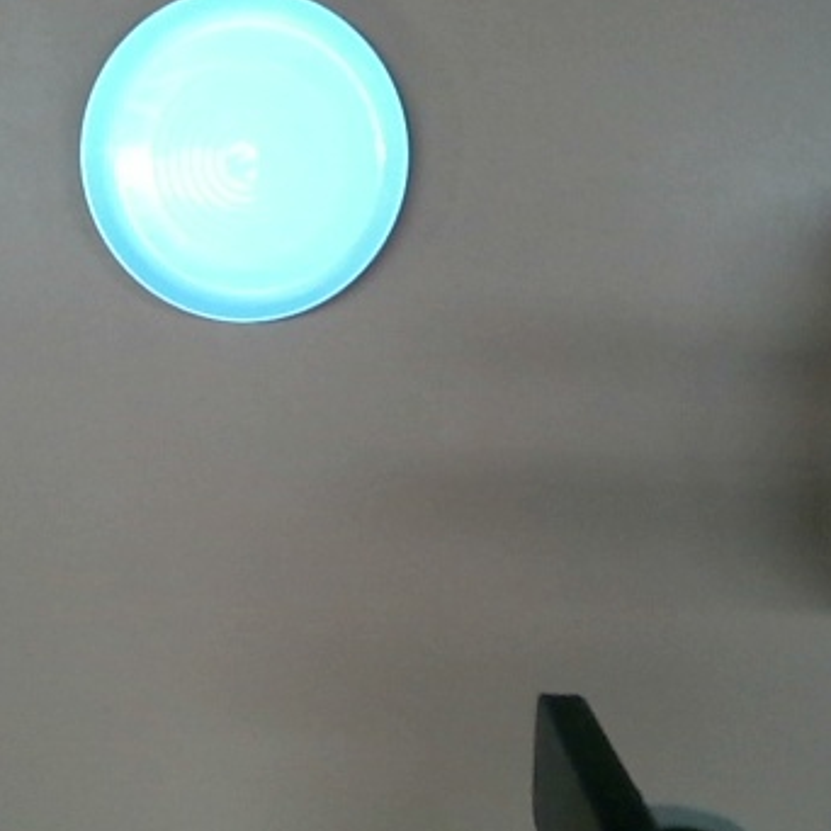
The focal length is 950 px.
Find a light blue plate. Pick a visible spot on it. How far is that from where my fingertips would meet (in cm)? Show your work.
Where the fingertips would meet: pixel (257, 747), depth ≈ 16.4 cm
Light blue plate: pixel (246, 149), depth ≈ 54.1 cm
Ahead = object depth − fingertip depth = 54.1 − 16.4 = 37.7 cm
Right of the fingertips ≈ -3.0 cm
Down from the fingertips ≈ -20.1 cm
Distance = √(ahead² + right² + down²) = √(37.7² + (-3.0)² + (-20.1)²) = 42.8 cm
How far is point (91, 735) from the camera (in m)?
0.61
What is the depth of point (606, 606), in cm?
58.2
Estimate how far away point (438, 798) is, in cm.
60.6
